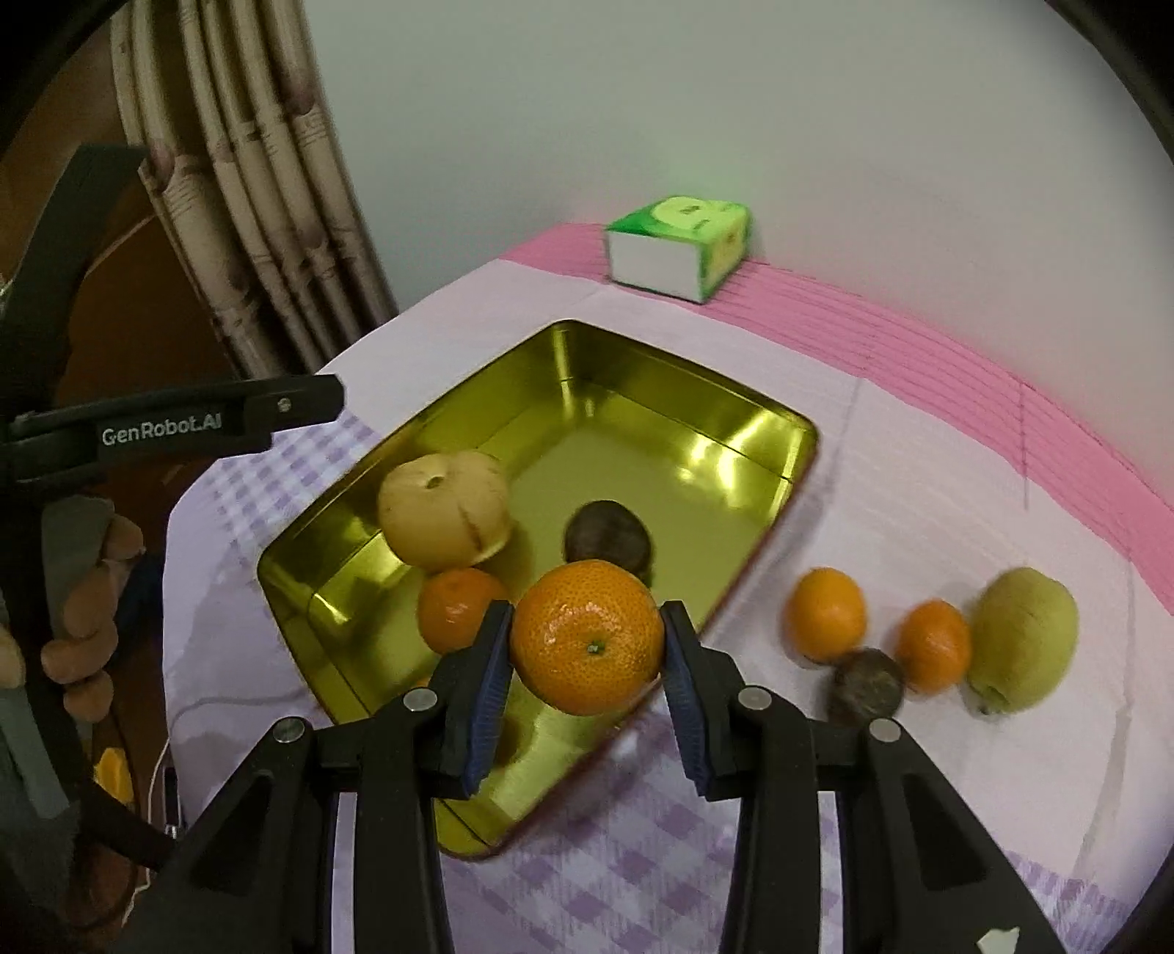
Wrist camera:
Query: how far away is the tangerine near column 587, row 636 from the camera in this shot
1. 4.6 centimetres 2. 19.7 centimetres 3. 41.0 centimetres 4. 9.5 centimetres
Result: 4.
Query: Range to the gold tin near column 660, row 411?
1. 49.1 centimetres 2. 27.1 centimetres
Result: 2.
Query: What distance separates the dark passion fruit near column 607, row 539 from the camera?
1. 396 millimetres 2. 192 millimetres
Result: 2.
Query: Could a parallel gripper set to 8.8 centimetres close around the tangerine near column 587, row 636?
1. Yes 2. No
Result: 1.
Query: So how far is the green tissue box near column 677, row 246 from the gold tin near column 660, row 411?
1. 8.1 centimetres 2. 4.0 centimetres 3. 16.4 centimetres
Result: 3.
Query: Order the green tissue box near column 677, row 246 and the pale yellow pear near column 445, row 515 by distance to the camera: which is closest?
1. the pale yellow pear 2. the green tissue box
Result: 1.
